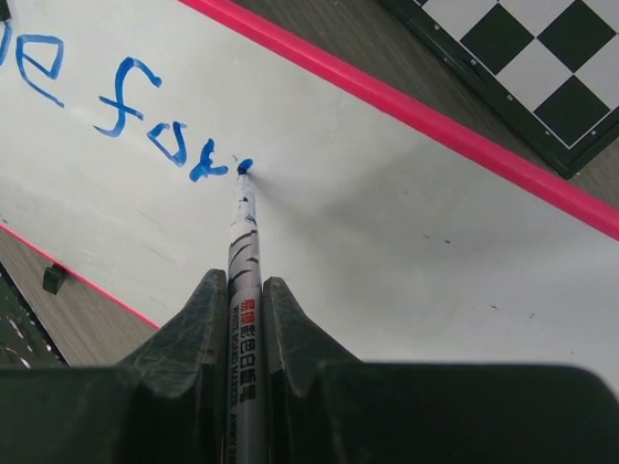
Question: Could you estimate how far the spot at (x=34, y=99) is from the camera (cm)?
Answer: approx. 21.2 cm

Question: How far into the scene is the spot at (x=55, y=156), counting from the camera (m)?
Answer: approx. 0.246 m

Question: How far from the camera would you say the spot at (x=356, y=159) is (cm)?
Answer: approx. 16.2 cm

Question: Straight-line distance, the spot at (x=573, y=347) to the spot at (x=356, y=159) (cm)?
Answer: approx. 10.7 cm

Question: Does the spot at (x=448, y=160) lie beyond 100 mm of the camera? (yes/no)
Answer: yes

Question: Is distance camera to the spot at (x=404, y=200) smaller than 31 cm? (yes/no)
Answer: yes

